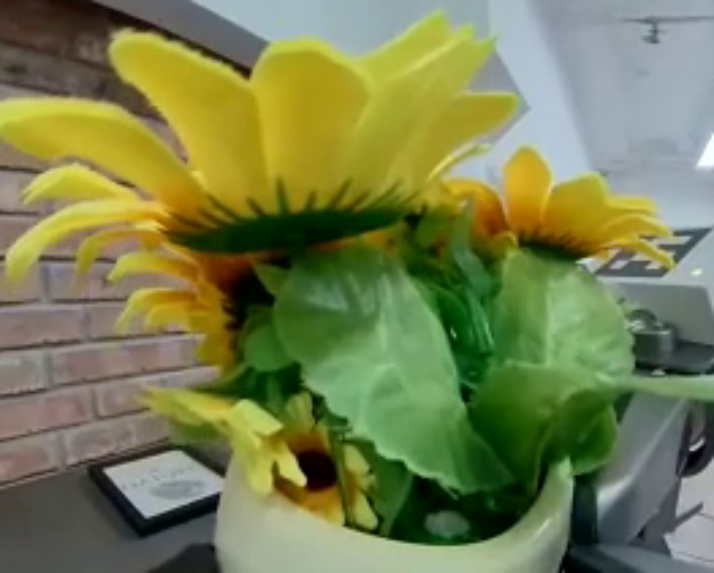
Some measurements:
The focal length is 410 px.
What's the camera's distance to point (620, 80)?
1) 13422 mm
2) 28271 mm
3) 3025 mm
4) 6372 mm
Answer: 3) 3025 mm
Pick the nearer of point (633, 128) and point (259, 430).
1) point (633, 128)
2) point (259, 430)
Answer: 2) point (259, 430)
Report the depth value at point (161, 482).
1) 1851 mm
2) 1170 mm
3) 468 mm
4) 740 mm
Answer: 3) 468 mm
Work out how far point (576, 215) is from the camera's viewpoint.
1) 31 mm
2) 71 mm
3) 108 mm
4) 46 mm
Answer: 3) 108 mm
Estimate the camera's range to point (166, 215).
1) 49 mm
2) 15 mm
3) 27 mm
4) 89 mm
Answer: 4) 89 mm
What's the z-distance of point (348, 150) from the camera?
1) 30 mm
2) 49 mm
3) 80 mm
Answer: 3) 80 mm
